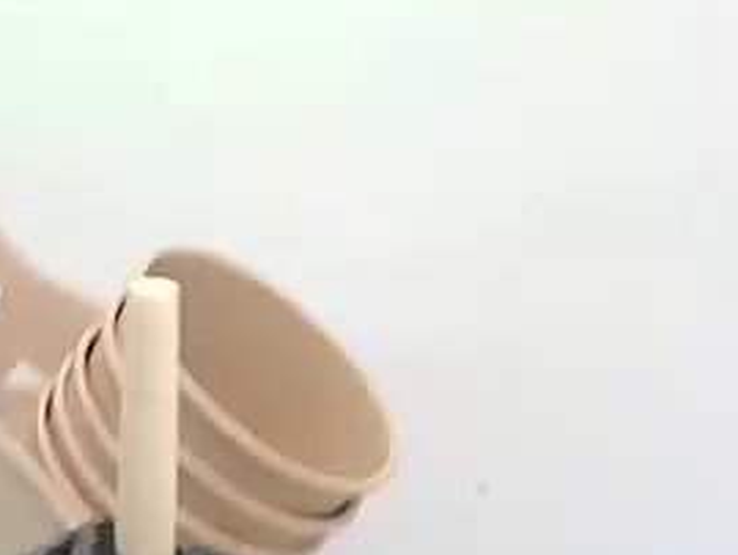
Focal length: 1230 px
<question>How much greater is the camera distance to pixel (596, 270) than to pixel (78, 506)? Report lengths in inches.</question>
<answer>~9.0 inches</answer>
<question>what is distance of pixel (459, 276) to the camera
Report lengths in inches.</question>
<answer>~19.9 inches</answer>
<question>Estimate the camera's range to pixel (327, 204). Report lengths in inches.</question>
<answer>~19.8 inches</answer>
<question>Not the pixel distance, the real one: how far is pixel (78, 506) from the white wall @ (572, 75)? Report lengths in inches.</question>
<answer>~11.0 inches</answer>
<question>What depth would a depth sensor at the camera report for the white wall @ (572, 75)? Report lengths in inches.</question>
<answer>~18.7 inches</answer>
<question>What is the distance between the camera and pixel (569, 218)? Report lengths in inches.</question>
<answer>~19.4 inches</answer>
